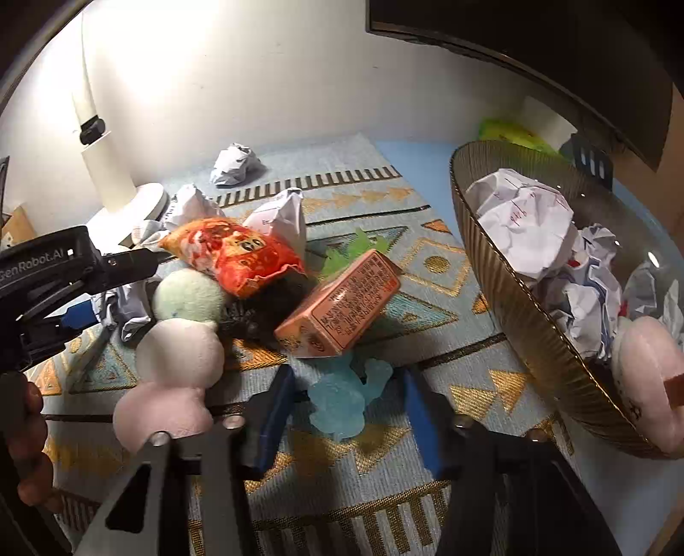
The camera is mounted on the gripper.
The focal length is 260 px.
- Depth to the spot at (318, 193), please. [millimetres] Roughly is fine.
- 229 millimeters
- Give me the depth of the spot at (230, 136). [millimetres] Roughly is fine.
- 267 millimeters
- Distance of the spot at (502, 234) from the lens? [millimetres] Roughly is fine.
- 95 millimeters
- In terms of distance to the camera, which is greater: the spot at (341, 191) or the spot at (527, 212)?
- the spot at (341, 191)
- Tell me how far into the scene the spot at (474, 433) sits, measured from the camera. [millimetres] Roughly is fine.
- 68 millimeters
